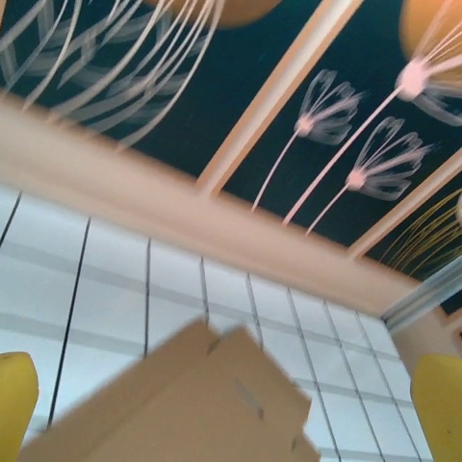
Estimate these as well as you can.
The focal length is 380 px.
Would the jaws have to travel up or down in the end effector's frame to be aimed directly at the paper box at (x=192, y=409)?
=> It's down.
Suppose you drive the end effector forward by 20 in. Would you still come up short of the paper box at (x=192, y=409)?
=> no
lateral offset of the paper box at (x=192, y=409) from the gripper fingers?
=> Maybe 35 mm left.
